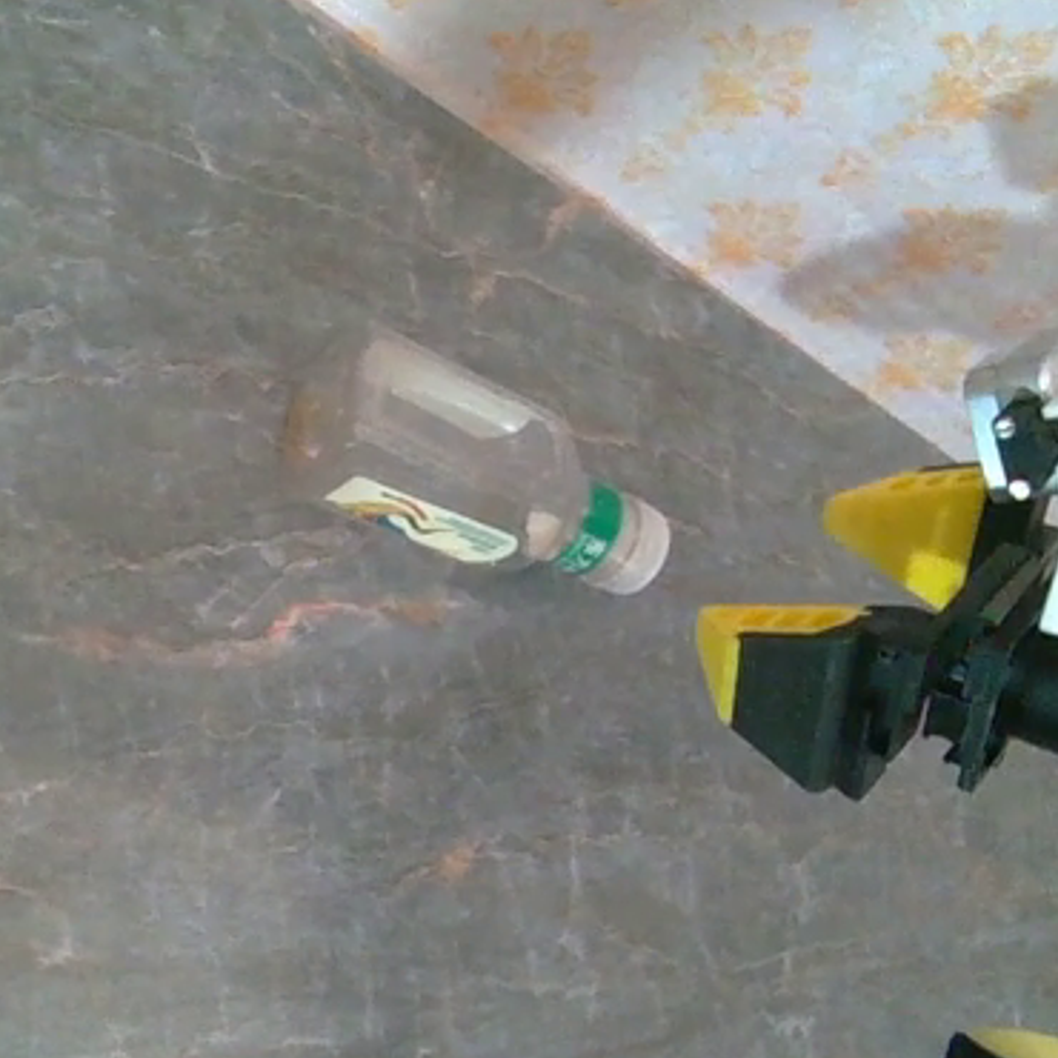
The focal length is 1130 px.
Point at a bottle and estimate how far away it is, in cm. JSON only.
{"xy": [450, 481], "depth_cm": 41.7}
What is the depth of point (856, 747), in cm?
34.8
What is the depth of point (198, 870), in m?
0.382
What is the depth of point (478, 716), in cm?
46.0
